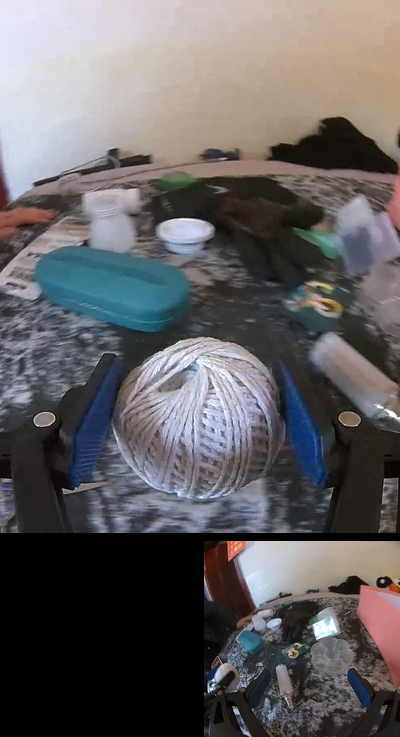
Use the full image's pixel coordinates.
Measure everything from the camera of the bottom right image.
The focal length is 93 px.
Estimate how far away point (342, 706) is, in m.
0.144
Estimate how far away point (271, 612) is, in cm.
44.1
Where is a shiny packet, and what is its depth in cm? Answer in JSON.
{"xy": [325, 627], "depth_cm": 25.2}
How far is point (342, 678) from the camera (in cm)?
18.6
